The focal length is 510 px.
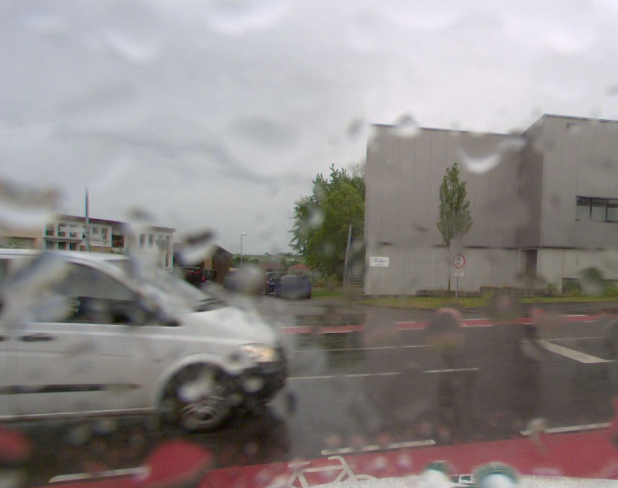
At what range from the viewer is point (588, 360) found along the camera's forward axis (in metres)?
7.86

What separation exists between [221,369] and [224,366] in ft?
0.24

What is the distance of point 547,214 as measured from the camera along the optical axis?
2647 centimetres

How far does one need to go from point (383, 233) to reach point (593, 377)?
2619 cm

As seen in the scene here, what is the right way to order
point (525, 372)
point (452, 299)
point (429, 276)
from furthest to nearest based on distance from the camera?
point (429, 276), point (452, 299), point (525, 372)

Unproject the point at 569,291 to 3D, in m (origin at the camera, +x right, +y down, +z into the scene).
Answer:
(14.12, 2.43, 25.10)

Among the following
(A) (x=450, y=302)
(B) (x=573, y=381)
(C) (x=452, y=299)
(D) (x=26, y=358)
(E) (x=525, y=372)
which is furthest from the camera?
(C) (x=452, y=299)

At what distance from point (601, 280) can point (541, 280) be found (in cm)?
375

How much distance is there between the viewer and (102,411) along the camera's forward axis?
220 inches

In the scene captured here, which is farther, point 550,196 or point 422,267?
point 422,267

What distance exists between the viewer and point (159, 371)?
5.58 meters

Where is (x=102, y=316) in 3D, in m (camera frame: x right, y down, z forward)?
(-1.85, 0.71, 5.71)

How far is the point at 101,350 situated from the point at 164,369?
22.2 inches

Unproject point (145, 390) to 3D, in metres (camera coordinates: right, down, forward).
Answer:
(-1.47, 1.42, 5.55)

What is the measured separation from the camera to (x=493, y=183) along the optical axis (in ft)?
104

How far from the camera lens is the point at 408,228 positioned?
32479 millimetres

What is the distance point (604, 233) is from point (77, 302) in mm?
27756

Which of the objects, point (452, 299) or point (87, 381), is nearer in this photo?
point (87, 381)

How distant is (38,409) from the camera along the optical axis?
558 centimetres

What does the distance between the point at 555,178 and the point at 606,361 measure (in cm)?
2147

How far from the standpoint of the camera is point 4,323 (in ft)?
18.4

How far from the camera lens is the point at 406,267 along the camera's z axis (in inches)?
1284

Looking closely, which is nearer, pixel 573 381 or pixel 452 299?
pixel 573 381
